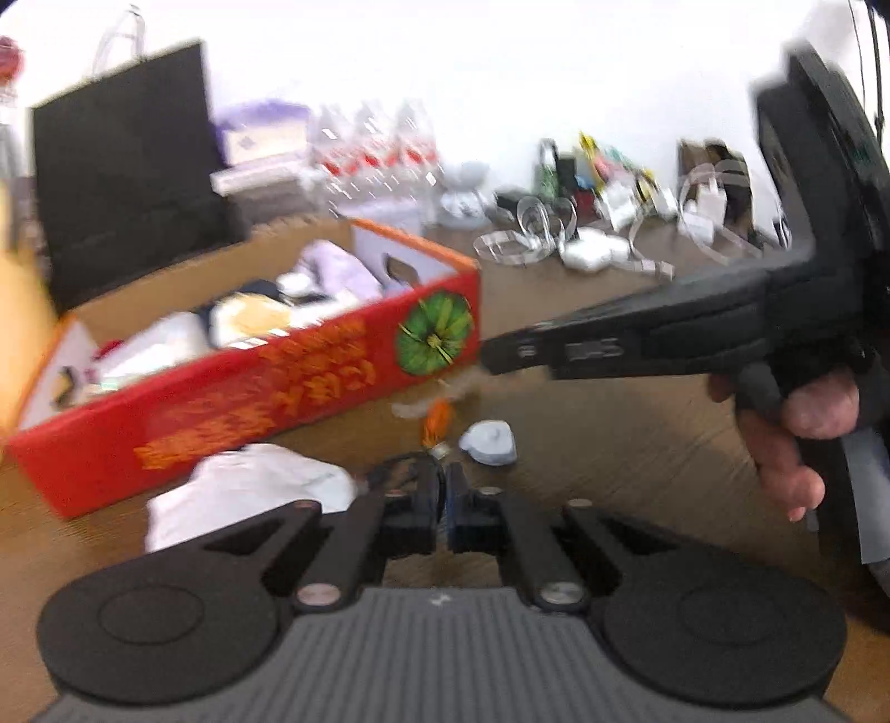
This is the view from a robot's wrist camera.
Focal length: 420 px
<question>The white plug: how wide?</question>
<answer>From the image, the width of the white plug is estimated at 0.031 m.</answer>
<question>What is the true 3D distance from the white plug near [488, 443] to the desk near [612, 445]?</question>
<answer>In the real scene, the white plug and the desk are separated by 0.073 m, point to point.</answer>
